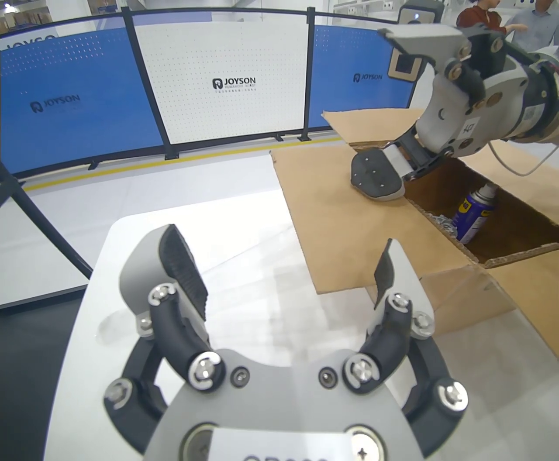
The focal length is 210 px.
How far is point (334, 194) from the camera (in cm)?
21.8
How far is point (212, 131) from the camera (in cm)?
209.6
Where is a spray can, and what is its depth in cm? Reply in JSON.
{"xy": [474, 213], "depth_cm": 32.3}
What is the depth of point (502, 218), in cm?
32.8
